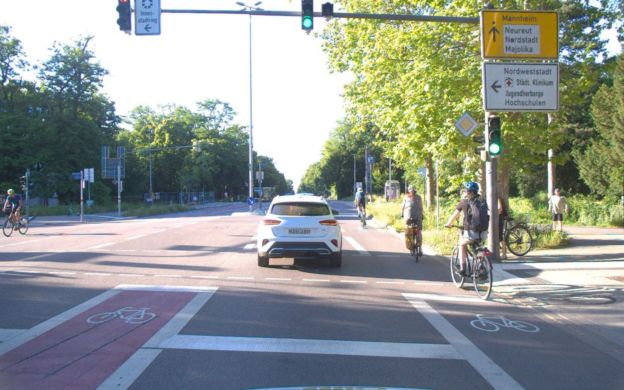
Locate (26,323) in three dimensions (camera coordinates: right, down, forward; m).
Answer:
(-3.50, 1.51, 6.31)

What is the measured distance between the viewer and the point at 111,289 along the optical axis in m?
8.58

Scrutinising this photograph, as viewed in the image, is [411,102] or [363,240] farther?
[363,240]

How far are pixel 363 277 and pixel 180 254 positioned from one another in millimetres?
5518

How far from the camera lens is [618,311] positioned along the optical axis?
688cm

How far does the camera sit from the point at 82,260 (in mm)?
12103

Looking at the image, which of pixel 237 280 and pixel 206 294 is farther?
pixel 237 280

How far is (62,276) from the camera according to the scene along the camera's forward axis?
387 inches

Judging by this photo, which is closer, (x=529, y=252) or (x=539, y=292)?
(x=539, y=292)

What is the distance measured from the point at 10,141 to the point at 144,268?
45.9 meters

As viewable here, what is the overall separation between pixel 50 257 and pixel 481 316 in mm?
10543

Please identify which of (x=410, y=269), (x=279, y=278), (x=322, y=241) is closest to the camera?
(x=279, y=278)

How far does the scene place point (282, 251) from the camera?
10291mm

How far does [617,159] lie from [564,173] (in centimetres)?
3657

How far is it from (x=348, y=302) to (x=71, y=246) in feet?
36.0

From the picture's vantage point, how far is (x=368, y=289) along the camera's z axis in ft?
28.7

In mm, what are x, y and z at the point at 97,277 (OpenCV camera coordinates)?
(-4057, 1507, 9697)

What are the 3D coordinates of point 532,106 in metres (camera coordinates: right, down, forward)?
(4.85, -1.83, 11.82)

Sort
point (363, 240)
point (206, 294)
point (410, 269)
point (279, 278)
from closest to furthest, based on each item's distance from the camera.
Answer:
point (206, 294)
point (279, 278)
point (410, 269)
point (363, 240)

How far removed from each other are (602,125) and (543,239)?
41.3 m

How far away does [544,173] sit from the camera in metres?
77.4

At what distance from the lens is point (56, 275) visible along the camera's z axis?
9.83 metres

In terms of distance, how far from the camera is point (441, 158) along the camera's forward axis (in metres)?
16.3
